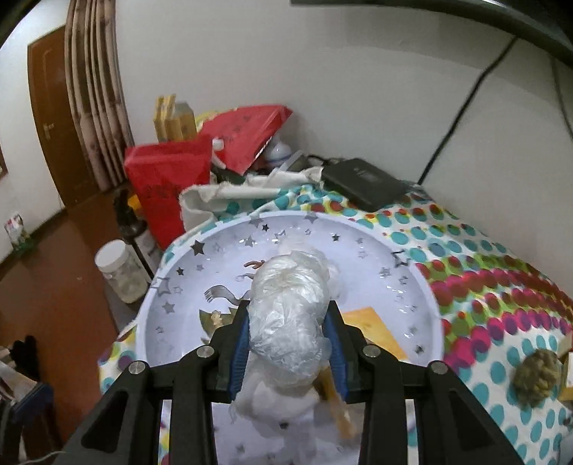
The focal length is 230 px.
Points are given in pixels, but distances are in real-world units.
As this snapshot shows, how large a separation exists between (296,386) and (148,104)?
5.160ft

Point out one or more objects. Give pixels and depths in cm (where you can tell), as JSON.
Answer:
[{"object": "rope ball", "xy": [536, 372]}, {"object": "crumpled clear plastic bag", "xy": [288, 312]}, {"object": "white star-printed plate", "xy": [199, 272], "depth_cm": 22.6}, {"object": "black box", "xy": [363, 184], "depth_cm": 32.2}, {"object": "yellow box", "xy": [374, 331], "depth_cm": 13.7}]

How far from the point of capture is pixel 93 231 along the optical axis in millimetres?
1353

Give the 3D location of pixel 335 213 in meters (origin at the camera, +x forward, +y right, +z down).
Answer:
(0.294, 0.063, -0.025)

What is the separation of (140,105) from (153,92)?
44.1cm

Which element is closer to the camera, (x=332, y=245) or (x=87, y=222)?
(x=332, y=245)

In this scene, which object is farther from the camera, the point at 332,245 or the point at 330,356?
the point at 332,245

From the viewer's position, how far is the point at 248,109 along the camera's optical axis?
1.508ft

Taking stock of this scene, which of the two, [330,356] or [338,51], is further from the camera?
[338,51]

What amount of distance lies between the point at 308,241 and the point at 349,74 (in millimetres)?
296

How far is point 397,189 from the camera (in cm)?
32.3

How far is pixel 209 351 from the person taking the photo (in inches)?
2.87

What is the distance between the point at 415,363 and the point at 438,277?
0.379 ft

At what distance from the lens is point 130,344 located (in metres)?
0.162

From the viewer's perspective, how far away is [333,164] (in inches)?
14.70

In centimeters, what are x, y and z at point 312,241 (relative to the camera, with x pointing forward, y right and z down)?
(25.9, 2.9, 1.0)

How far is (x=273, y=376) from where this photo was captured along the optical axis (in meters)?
0.101

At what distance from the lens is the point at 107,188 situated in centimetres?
183.5
